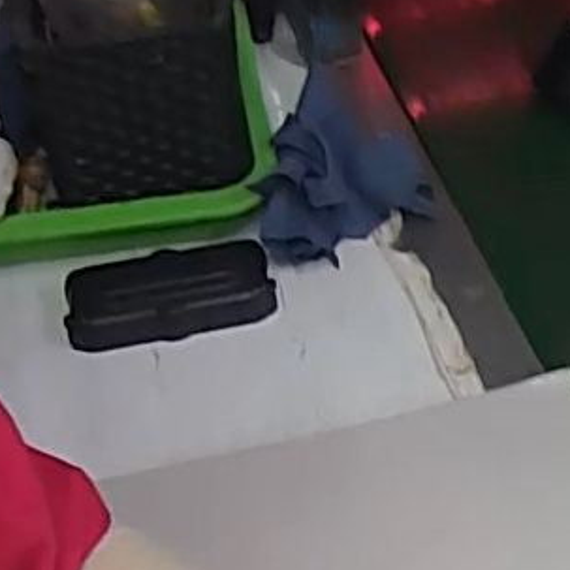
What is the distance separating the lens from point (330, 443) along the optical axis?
0.514 meters

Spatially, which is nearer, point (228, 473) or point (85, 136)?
point (228, 473)

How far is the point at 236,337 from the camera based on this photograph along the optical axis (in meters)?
0.578

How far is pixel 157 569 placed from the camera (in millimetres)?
367

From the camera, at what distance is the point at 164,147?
0.605 metres

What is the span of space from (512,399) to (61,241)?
0.836ft

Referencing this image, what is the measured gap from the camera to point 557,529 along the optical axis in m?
0.472

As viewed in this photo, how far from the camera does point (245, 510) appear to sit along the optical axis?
50.1cm

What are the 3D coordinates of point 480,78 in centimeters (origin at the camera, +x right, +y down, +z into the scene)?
(22.9, -24.2, 126.2)

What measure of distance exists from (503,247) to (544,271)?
0.035 m

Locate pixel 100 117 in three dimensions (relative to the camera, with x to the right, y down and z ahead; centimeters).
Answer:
(-9.9, -9.0, 58.6)

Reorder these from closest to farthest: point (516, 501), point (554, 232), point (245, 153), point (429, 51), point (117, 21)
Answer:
1. point (516, 501)
2. point (117, 21)
3. point (245, 153)
4. point (554, 232)
5. point (429, 51)

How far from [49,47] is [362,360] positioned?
0.226 meters

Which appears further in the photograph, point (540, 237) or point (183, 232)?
point (540, 237)

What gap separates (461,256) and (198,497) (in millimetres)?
212

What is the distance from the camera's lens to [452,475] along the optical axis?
1.629 feet

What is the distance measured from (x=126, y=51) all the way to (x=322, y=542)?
0.866 feet

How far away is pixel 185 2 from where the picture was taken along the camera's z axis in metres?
0.575

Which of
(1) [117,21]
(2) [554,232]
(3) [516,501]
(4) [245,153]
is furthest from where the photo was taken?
(2) [554,232]

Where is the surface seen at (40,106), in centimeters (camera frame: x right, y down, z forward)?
(-13.0, -9.5, 58.0)

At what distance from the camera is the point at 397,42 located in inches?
46.18
